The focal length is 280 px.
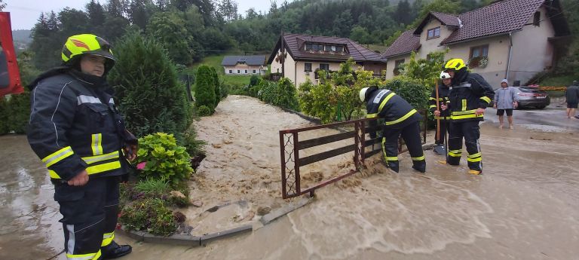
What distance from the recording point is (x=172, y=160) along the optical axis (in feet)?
13.7

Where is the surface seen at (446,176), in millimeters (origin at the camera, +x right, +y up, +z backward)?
(2824, -840, -4965)

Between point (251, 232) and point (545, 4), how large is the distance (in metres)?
28.5

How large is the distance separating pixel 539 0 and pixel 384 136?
23129 mm

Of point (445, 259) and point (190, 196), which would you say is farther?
point (190, 196)

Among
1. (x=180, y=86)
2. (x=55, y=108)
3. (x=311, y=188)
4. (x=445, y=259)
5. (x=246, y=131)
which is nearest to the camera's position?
(x=55, y=108)

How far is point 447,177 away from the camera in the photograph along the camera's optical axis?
16.2ft

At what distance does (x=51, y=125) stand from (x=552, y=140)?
10.8 meters

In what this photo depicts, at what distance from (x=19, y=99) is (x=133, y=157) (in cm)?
1042

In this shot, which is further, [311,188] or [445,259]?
[311,188]

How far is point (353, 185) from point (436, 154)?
3067 millimetres

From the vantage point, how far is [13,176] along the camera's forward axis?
17.7 ft

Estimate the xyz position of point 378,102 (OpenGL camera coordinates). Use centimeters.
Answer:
(159, 49, -497)

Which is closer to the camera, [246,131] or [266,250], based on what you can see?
[266,250]

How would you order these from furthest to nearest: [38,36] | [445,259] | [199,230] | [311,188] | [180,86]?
[38,36], [180,86], [311,188], [199,230], [445,259]

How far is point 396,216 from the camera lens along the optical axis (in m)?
3.54

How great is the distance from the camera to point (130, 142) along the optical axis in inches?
107

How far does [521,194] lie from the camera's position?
4.16 m

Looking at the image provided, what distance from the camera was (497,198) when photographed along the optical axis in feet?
13.2

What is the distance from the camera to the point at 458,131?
16.9ft

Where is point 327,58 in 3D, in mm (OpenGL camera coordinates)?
(4168, 7841, -30250)

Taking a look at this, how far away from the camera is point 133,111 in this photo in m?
4.38

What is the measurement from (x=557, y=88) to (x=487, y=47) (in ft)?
16.7
